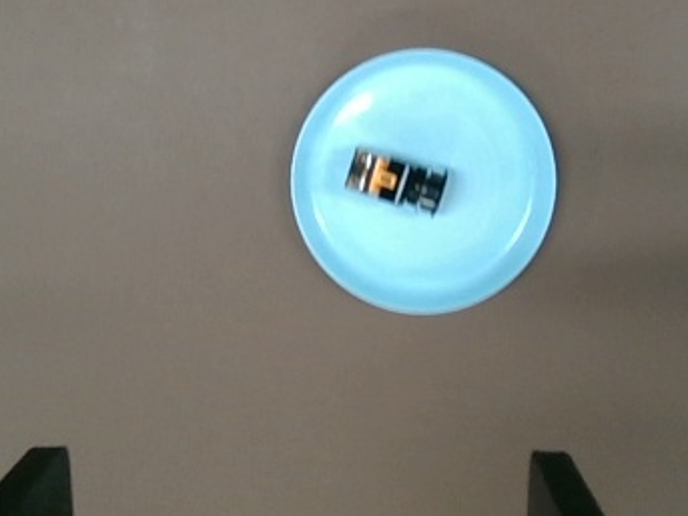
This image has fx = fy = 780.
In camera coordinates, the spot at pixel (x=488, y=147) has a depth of 54.2cm.
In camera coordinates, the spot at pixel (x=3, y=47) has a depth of 57.7cm.
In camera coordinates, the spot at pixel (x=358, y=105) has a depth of 54.6cm.
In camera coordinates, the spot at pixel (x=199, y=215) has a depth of 58.5cm.
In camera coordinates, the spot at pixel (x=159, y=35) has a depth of 56.1cm.
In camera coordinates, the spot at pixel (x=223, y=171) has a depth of 57.6cm.
